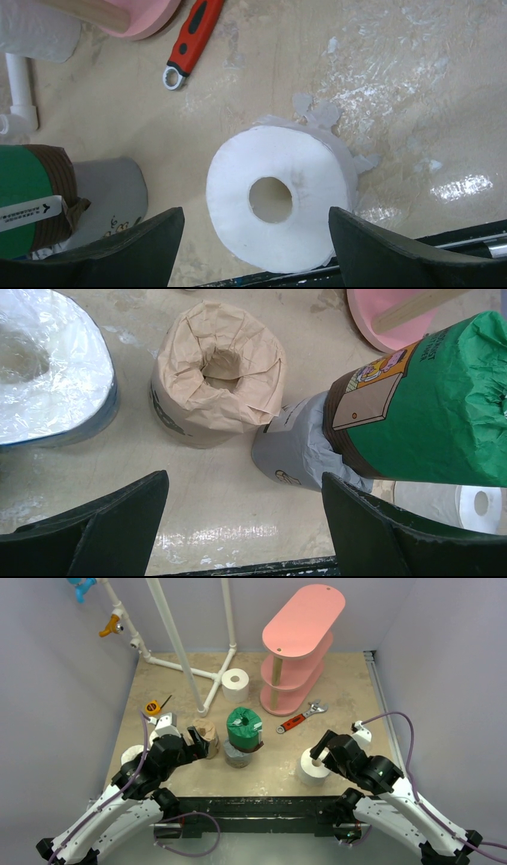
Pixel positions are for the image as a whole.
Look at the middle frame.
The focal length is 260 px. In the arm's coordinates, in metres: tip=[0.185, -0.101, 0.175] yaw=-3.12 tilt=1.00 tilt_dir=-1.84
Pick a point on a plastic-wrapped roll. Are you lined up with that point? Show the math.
Plastic-wrapped roll: at (47, 367)
Spot straight below the gripper: (190, 467)
Gap right in the image ≈ -0.114 m
Gap up in the image ≈ 0.068 m
Image right, in the arm's axes = (cos(yaw), sin(yaw)) = (cos(-3.12), sin(-3.12)) = (-1.000, -0.022)
Image up, in the arm's axes = (-sin(yaw), cos(yaw)) = (0.022, -1.000)
Move = gap right · image right + gap up · image up = -0.114 · (-1.000, -0.022) + 0.068 · (0.022, -1.000) = (0.115, -0.065) m
New position = tip + move = (0.185, -0.101) + (0.115, -0.065) = (0.300, -0.166) m
Length of the move = √(0.115² + (-0.065)²) = 0.132 m
Lined up (within 0.02 m)? 0.132 ≥ 0.02, so no
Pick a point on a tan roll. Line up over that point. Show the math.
Tan roll: at (216, 372)
Spot straight below the gripper: (190, 467)
Gap right in the image ≈ 0.006 m
Gap up in the image ≈ 0.090 m
Image right, in the arm's axes = (cos(yaw), sin(yaw)) = (cos(-3.12), sin(-3.12)) = (-1.000, -0.022)
Image up, in the arm's axes = (-sin(yaw), cos(yaw)) = (0.022, -1.000)
Move = gap right · image right + gap up · image up = 0.006 · (-1.000, -0.022) + 0.090 · (0.022, -1.000) = (-0.004, -0.090) m
New position = tip + move = (0.185, -0.101) + (-0.004, -0.090) = (0.181, -0.191) m
Length of the move = √((-0.004)² + (-0.090)²) = 0.090 m
Lined up before the move (within 0.02 m)? 0.090 ≥ 0.02, so no
